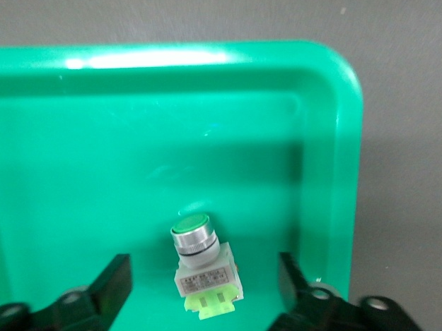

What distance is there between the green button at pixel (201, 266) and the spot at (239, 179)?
Approximately 6.3cm.
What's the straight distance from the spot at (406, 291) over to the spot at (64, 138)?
Approximately 27.5cm.
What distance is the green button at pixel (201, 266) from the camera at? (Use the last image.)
Approximately 17.2cm.
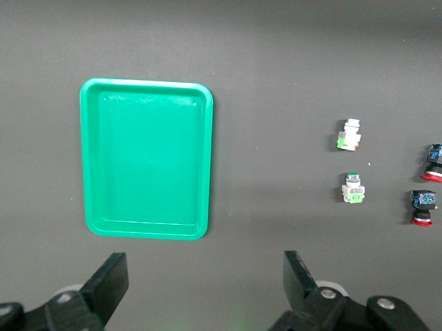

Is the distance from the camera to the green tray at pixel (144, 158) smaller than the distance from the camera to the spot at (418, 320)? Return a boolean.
False
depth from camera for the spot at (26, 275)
Approximately 63.3cm.
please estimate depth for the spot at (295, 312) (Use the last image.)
Approximately 8.9cm.
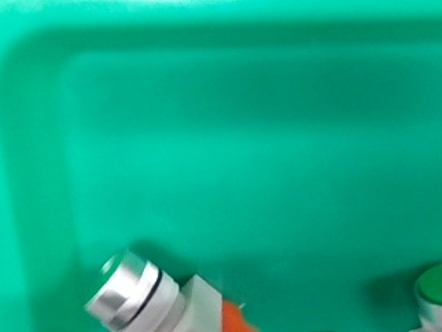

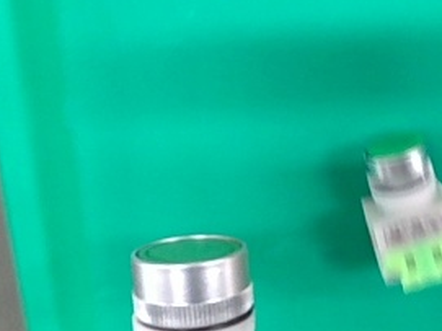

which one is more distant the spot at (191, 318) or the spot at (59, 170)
The spot at (59, 170).
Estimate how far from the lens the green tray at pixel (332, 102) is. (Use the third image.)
Approximately 18.8cm.
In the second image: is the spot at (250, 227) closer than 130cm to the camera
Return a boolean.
True
